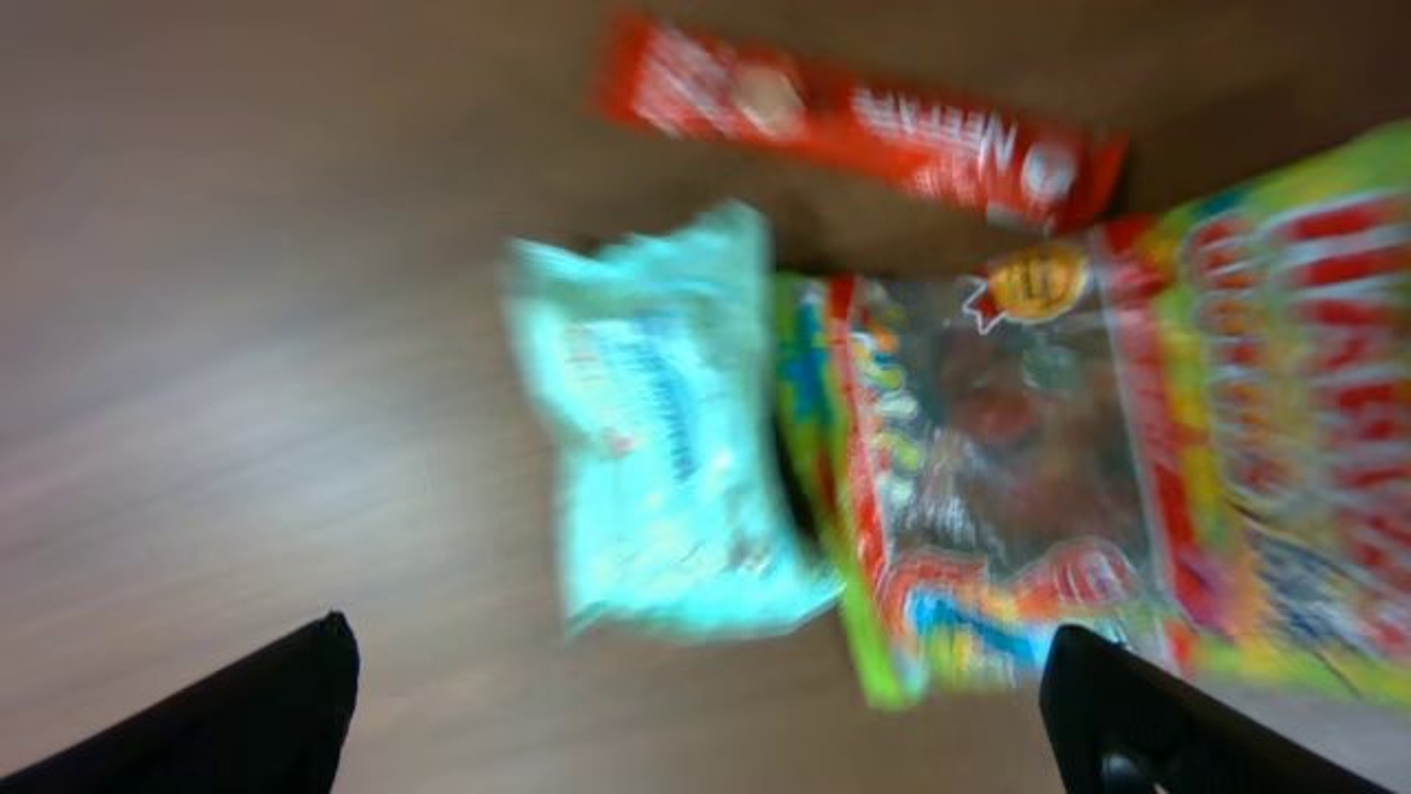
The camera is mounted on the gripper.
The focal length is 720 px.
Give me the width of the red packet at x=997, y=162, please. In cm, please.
2.9 cm

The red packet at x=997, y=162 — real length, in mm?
167 mm

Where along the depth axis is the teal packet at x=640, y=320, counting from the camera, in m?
0.216 m

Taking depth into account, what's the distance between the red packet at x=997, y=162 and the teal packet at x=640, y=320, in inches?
4.8 in

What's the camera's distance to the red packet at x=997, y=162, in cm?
22.3 cm

